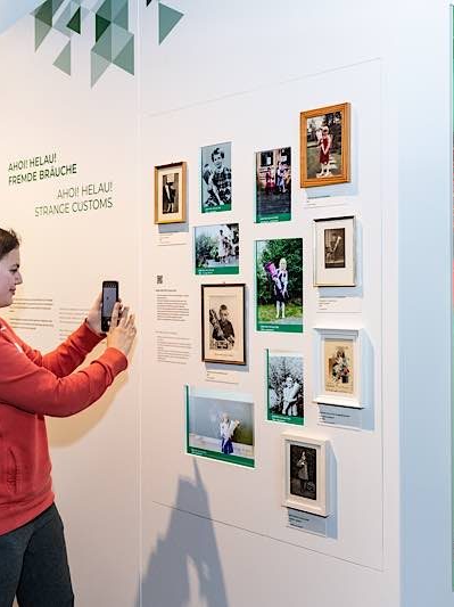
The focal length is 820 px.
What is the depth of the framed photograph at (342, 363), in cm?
236.5
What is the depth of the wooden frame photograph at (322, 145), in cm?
238.7
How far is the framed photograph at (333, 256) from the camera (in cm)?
236.3
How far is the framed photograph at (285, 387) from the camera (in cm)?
255.7
